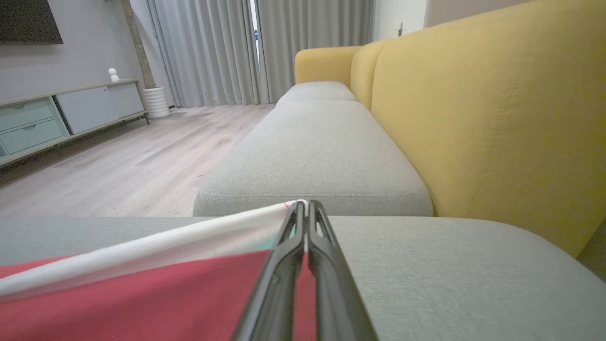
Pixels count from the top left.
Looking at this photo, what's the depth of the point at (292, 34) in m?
3.10
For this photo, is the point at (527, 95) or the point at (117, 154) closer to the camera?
point at (527, 95)
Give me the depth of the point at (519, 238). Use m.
0.32
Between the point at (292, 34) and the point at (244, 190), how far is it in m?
3.32
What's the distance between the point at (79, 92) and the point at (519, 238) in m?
2.83
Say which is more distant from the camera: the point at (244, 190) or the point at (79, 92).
point at (79, 92)
